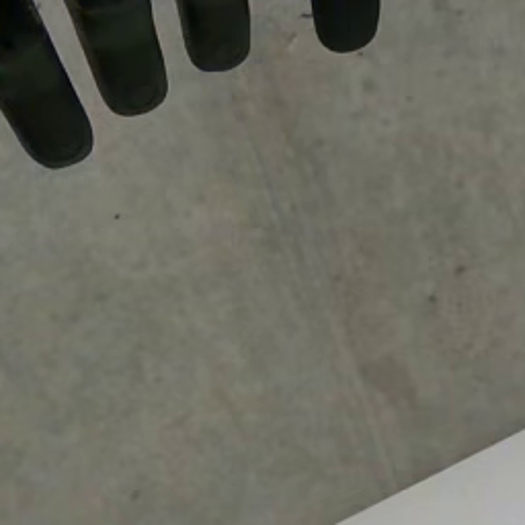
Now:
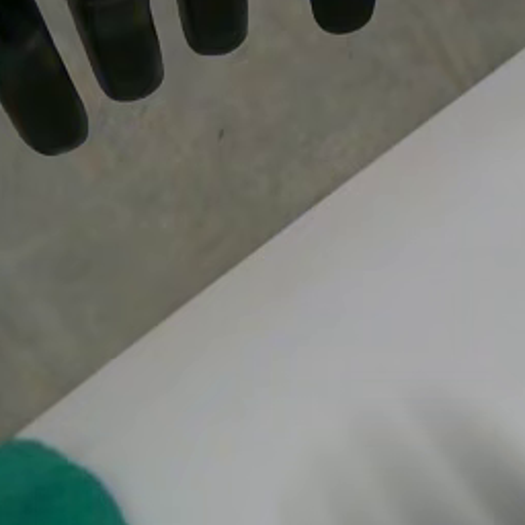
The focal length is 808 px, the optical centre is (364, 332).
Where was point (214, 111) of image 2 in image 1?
[134, 473]
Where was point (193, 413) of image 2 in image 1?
out of view
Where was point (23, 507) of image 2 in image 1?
out of view
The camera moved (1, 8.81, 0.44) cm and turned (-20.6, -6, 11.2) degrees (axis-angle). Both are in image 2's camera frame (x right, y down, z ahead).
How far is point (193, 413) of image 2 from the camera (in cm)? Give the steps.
In image 1: out of view, so can't triangulate
Depth ≈ 51.8 cm
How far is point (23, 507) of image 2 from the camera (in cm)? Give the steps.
In image 1: out of view, so can't triangulate
Depth ≈ 45.3 cm
